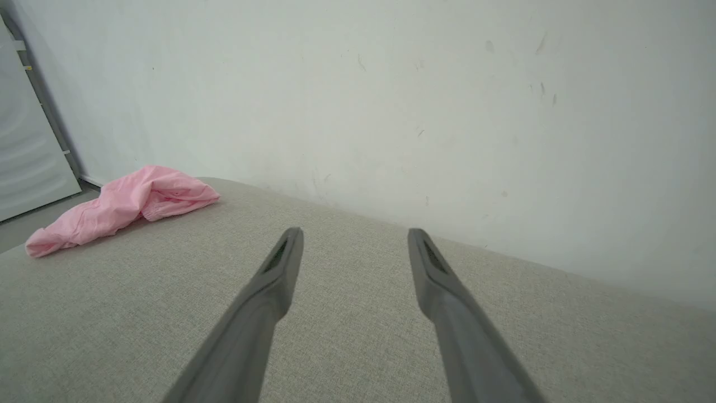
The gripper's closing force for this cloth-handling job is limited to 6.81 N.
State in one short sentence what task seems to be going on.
A robot gripper seems to be about to pick up or fold a crumpled piece of cloth.
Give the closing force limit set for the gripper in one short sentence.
The gripper's closing force is limited to 6.81 N.
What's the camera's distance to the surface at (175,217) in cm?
42.6
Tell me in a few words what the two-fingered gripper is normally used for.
Grasping and holding objects
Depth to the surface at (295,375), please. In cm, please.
21.3
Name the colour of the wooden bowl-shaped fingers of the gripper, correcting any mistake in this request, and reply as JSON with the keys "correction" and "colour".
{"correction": "The gripper fingers are slender and tapered, not bowl-shaped, and they do not look wooden.", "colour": "grey"}
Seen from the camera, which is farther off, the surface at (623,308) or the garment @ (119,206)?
garment @ (119,206)
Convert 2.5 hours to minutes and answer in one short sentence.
2.5 hours is equal to 150 minutes.
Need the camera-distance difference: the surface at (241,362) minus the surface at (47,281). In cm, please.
-24.5
